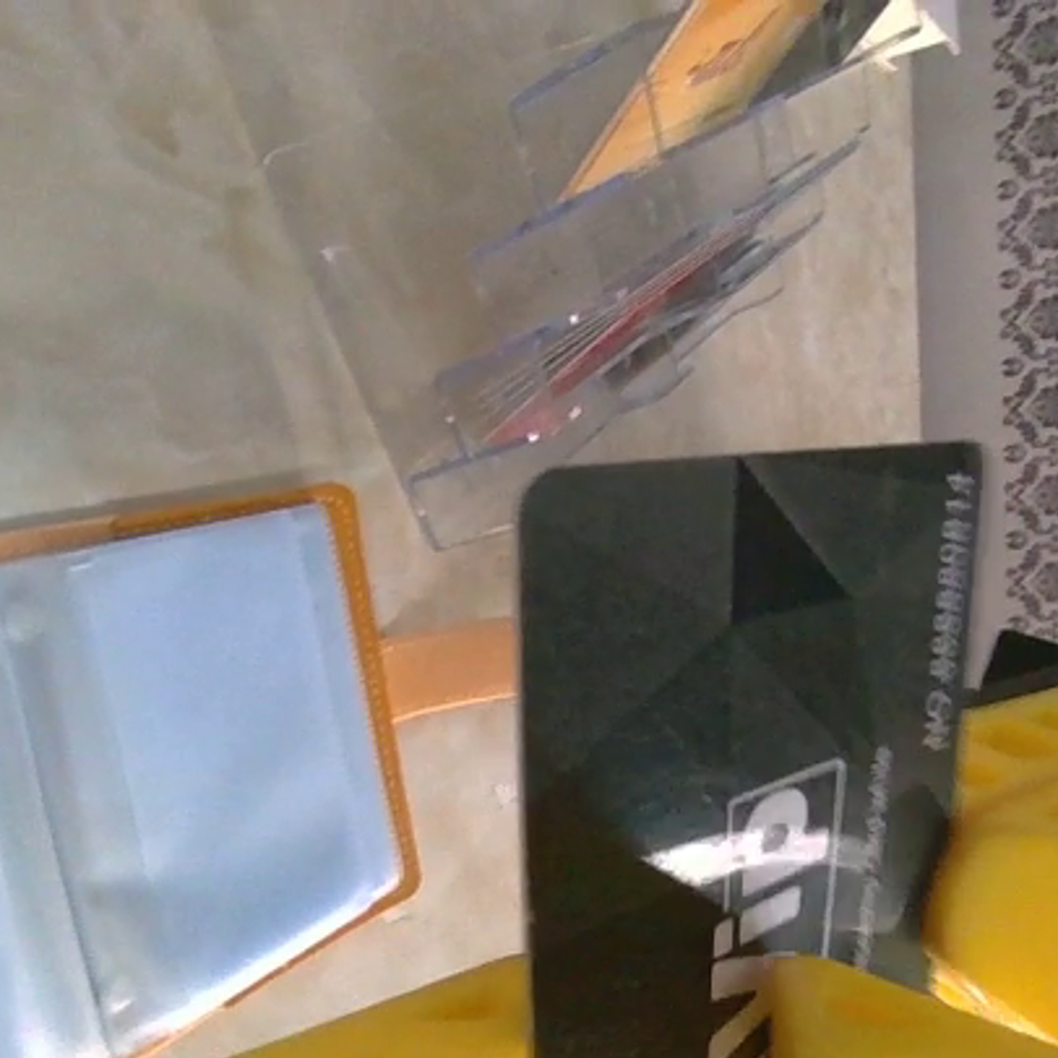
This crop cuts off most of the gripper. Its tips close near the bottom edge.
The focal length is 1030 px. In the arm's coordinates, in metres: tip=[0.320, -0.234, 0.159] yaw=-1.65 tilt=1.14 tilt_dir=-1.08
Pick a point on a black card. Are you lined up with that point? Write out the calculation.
Black card: pixel (736, 704)
Spot straight below the gripper: (661, 1008)
Offset right in the image ≈ -0.008 m (measured in the arm's xy plane; from this camera angle, the point appears right of the landing spot)
Offset up in the image ≈ 0.028 m
Image right, in the arm's axes = (cos(yaw), sin(yaw)) = (cos(-1.65), sin(-1.65)) = (-0.079, -0.997)
Image up, in the arm's axes = (-sin(yaw), cos(yaw)) = (0.997, -0.079)
Move = offset right · image right + offset up · image up = -0.008 · (-0.079, -0.997) + 0.028 · (0.997, -0.079) = (0.029, 0.006) m
Target = tip + move = (0.320, -0.234) + (0.029, 0.006) = (0.349, -0.228) m
Length of the move = √(0.029² + 0.006²) = 0.030 m
Lined up (within 0.02 m)? 0.030 ≥ 0.02, so no
